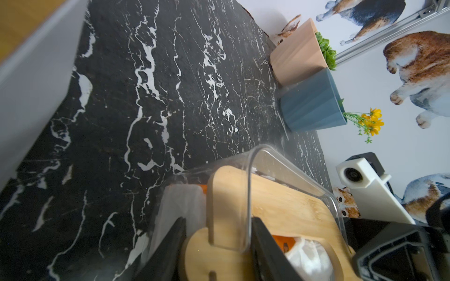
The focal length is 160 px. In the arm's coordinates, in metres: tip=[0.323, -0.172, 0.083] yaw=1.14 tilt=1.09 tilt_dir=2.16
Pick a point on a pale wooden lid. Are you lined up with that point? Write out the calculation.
Pale wooden lid: pixel (280, 201)
Spot straight below the gripper: (220, 226)
Offset right in the picture: about 0.057 m
Offset up in the picture: about 0.013 m
Picture right, in the arm's axes = (cos(yaw), sin(yaw)) = (cos(1.14), sin(1.14)) = (0.418, 0.909)
Picture up, in the arm's axes = (-sin(yaw), cos(yaw)) = (-0.909, 0.418)
Move = offset right * picture right + offset up * picture up = 0.057 * (0.418, 0.909) + 0.013 * (-0.909, 0.418) = (0.012, 0.057) m
New position = tip + move = (0.323, -0.172) + (0.012, 0.057) = (0.335, -0.115) m
Distance to move = sqrt(0.012^2 + 0.057^2) = 0.058 m
Lined up (within 0.02 m)? 0.058 >= 0.02, so no
